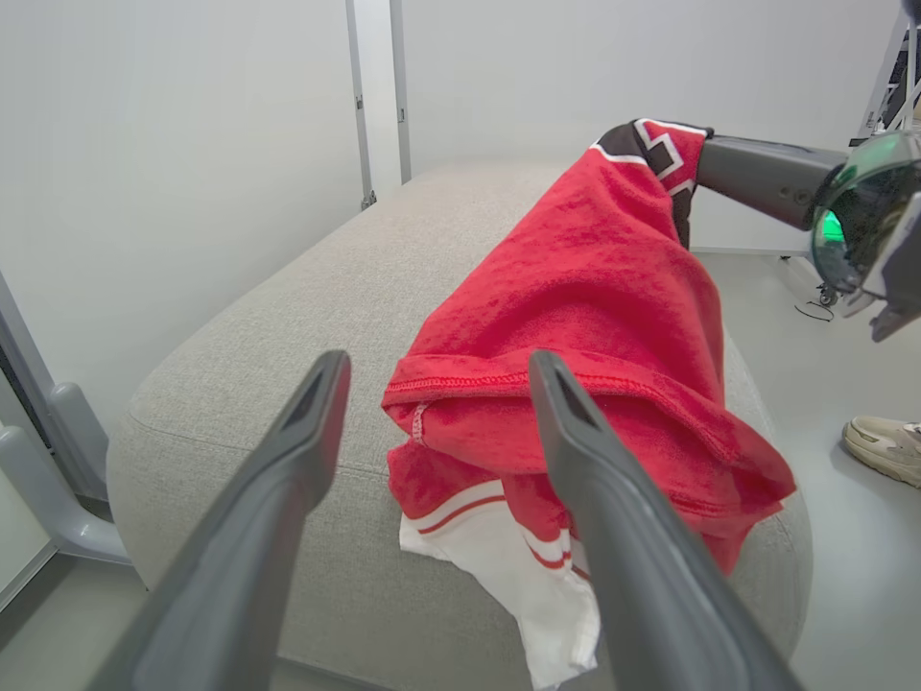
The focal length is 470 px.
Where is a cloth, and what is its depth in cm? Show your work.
Pixel: (588, 289)
Opposite edges: (482, 263), (744, 538)
Size in pixels = √((744 − 482)² + (538 − 263)²) = 380 px
True size ≈ 15.0 cm
Distance = focal length × true size / size in pixels = 470 × 15.0 / 380 = 18.6 cm
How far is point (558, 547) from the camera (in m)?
0.187
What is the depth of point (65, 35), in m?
0.534
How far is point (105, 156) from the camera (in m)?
0.604
